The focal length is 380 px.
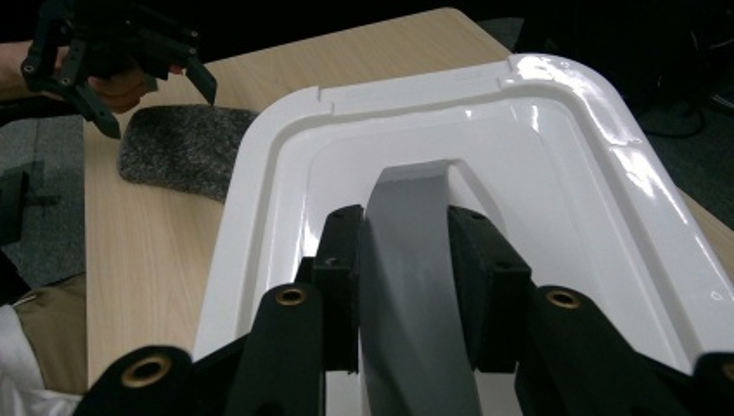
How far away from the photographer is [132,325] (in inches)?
12.78

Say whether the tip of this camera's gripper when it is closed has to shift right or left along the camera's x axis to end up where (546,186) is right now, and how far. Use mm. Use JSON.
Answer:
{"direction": "right", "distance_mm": 57}

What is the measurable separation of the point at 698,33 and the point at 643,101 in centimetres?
27.3

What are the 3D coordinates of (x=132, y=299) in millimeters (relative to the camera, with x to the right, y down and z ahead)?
(-212, 82, 339)

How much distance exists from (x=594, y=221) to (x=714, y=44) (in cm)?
187.2

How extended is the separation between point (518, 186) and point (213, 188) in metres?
0.343

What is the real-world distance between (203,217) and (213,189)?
0.103 feet

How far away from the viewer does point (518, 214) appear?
0.434 ft

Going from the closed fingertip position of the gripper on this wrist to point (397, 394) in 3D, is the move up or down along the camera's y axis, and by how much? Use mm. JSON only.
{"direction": "down", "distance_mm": 30}

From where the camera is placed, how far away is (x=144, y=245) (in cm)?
37.2

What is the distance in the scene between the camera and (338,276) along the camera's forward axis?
0.238 feet

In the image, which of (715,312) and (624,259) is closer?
(715,312)

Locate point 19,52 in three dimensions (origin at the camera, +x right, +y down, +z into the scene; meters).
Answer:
(-0.323, -0.145, 0.350)

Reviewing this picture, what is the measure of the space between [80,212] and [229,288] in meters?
1.394

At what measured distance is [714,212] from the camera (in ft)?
4.171

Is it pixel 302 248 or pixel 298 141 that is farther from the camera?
pixel 298 141

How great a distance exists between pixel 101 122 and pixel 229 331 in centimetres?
25.3

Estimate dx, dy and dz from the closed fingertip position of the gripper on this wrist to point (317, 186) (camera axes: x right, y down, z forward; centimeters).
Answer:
(-3.0, -1.6, 5.0)

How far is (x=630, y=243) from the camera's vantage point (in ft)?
0.367

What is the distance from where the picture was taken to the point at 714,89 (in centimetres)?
158.4

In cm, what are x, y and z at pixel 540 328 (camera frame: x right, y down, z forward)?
(2.9, 2.0, 6.3)

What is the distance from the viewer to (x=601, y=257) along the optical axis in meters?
0.114

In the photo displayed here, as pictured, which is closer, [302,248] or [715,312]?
[715,312]

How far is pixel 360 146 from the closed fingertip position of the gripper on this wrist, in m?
0.067

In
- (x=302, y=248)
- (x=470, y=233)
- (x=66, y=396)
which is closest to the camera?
(x=470, y=233)

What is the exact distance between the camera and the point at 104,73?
339 millimetres

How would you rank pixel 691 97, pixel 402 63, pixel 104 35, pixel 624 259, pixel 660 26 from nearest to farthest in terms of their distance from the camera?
pixel 624 259, pixel 104 35, pixel 402 63, pixel 660 26, pixel 691 97
